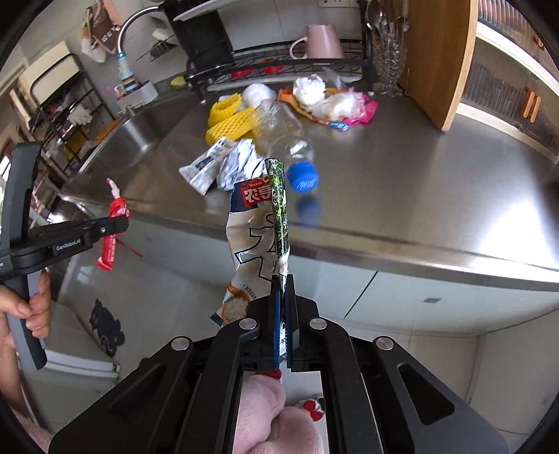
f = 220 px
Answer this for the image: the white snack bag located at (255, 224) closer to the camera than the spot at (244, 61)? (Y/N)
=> Y
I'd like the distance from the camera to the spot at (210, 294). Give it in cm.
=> It's about 104.9 cm away.
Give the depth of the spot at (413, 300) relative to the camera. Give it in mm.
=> Close to 346 mm.
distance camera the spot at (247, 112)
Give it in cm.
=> Depth: 30.8 cm.
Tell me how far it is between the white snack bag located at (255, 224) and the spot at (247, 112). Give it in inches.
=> About 10.0 in, straight-line.
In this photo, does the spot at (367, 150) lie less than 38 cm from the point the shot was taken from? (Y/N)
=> Y
